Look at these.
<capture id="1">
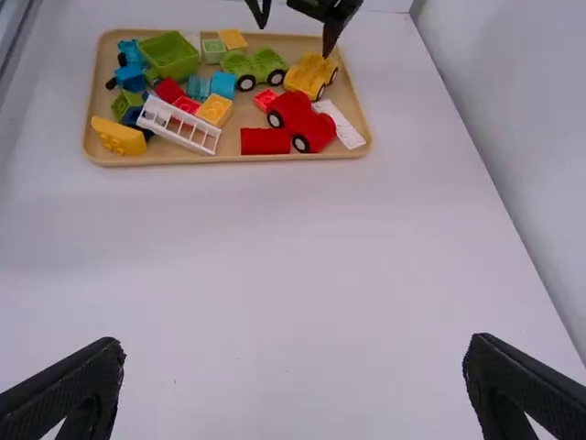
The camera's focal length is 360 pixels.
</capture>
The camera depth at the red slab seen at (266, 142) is 46.3 cm.
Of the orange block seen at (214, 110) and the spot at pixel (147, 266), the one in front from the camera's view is the spot at pixel (147, 266).
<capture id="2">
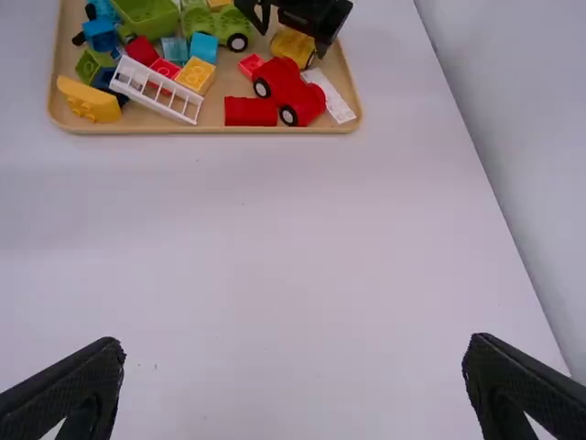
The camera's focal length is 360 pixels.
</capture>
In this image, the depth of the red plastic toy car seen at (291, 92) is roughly 44.8 cm.
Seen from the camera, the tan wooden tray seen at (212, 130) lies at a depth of 42.6 cm.
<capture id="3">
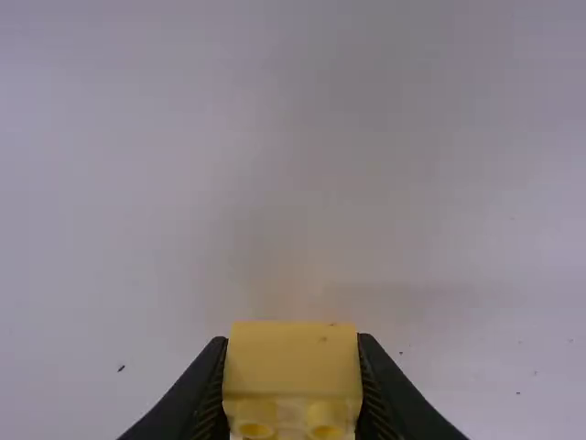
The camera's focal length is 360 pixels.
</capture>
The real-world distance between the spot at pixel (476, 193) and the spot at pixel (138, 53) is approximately 10.4 cm.
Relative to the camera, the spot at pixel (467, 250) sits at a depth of 11.2 cm.
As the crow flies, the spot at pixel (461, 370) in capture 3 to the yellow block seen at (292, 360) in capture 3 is 7.8 cm.
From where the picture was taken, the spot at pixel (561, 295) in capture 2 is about 43.3 cm away.
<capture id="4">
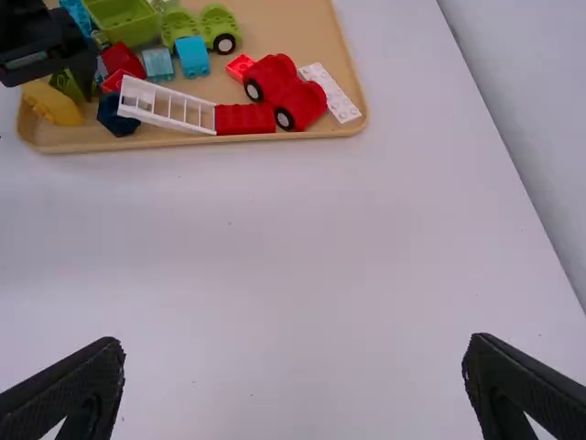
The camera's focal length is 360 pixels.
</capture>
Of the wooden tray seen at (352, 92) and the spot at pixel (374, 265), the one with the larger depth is the wooden tray seen at (352, 92).
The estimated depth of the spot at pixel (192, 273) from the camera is 32.9 cm.
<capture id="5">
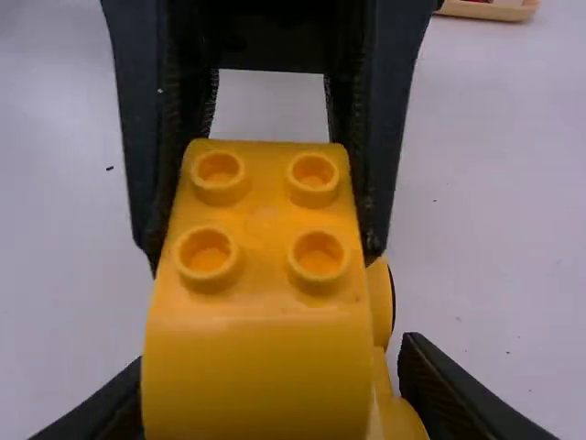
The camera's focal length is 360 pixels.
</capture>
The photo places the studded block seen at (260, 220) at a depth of 5.6 cm.
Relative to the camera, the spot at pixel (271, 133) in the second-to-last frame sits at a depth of 39.7 cm.
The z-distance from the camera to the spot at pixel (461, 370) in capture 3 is 12.8 cm.
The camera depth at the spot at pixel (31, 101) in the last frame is 19.7 cm.
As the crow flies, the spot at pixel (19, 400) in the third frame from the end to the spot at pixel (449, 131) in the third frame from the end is 18.6 cm.
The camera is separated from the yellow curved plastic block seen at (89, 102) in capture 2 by 37.6 cm.
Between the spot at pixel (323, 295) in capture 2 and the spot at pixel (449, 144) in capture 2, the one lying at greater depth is the spot at pixel (449, 144) in capture 2.
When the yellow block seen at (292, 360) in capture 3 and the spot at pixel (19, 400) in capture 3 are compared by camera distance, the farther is the spot at pixel (19, 400) in capture 3.
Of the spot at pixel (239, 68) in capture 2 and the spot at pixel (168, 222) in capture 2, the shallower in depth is the spot at pixel (168, 222) in capture 2.
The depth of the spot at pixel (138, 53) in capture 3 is 9.7 cm.
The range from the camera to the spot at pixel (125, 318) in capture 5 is 11.7 cm.
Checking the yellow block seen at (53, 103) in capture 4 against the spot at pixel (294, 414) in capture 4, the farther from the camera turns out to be the yellow block seen at (53, 103) in capture 4.
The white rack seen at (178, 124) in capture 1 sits 45.6 cm from the camera.
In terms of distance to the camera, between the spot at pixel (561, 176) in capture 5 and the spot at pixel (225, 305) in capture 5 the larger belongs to the spot at pixel (561, 176) in capture 5.
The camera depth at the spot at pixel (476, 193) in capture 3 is 10.6 cm.
